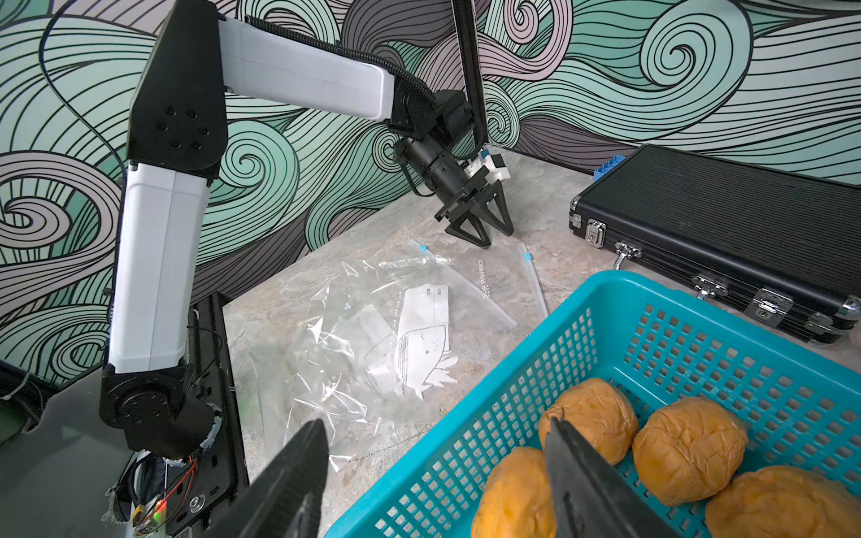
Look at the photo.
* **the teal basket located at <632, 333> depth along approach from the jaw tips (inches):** 7.6
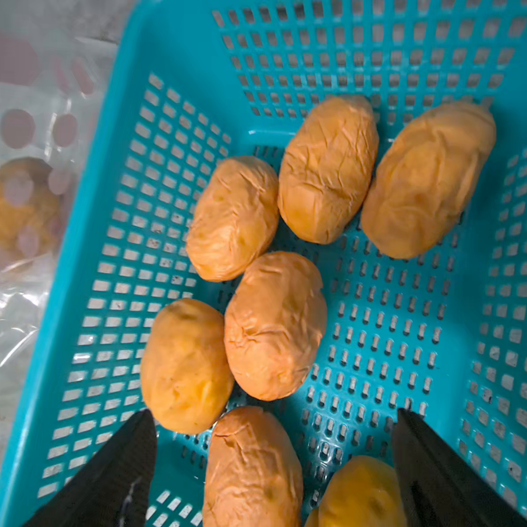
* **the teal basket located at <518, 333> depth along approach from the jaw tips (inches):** 2.0
